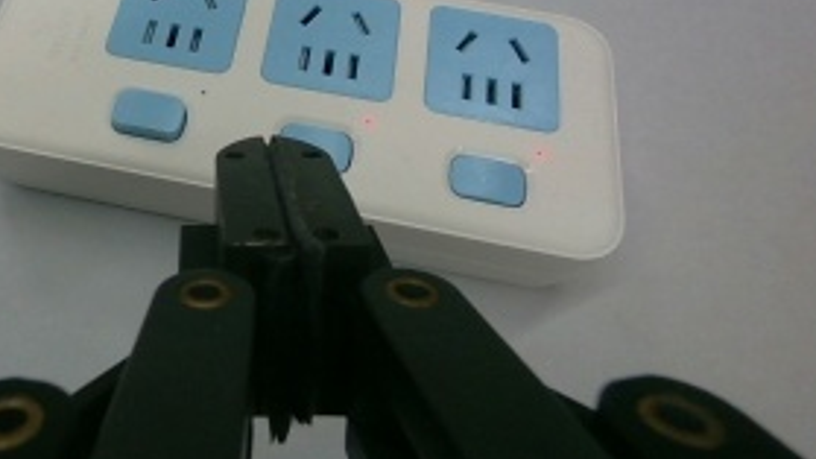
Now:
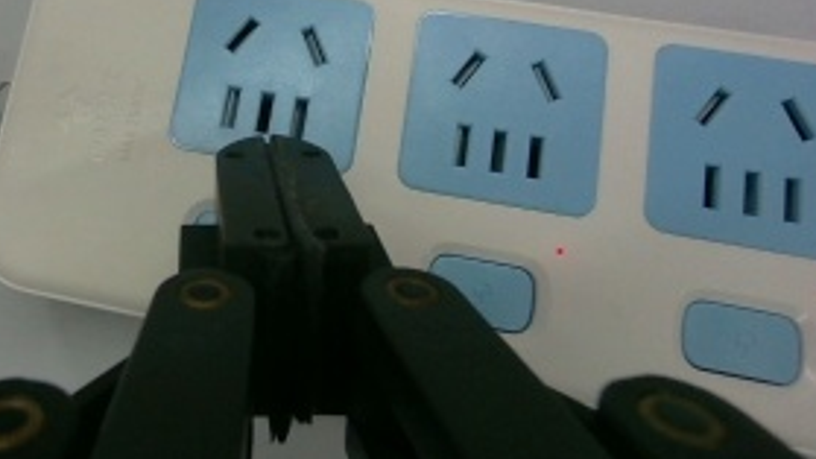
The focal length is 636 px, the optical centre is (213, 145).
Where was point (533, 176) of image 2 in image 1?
[352, 78]
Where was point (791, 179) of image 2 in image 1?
[515, 84]
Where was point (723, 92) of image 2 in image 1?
[473, 33]
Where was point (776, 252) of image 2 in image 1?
[508, 126]
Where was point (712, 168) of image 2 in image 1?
[467, 76]
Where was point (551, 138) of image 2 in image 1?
[363, 56]
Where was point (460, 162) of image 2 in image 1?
[303, 68]
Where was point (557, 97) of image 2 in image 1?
[368, 33]
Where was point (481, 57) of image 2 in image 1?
[319, 8]
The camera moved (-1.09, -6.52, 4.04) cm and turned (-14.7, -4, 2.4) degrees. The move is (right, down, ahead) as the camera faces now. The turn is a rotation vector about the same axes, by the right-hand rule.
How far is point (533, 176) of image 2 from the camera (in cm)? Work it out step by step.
In image 1: (352, 78)
Lens distortion: small
With the camera's turn undone = (352, 78) rotated by (14.7, 4, -2.4) degrees = (403, -106)
Disparity in y = -106 - 176 = -282 px
Pixels from centre = -106 - 145 = -251 px
Depth = (focal length * move down - pixels from centre * move ahead) / disparity = (636 * (-6.52) - (-251) * 4.04) / (-282) = (-4146.72 - (-1014.04)) / (-282) = -3132.68 / (-282) = 11.1 cm
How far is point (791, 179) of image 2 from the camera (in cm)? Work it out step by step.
In image 1: (515, 84)
Lens distortion: small
With the camera's turn undone = (515, 84) rotated by (14.7, 4, -2.4) degrees = (587, -110)
Disparity in y = -110 - 179 = -289 px
Pixels from centre = -110 - 145 = -255 px
Depth = (focal length * move down - pixels from centre * move ahead) / disparity = (636 * (-6.52) - (-255) * 4.04) / (-289) = (-4146.72 - (-1030.2)) / (-289) = -3116.52 / (-289) = 10.8 cm
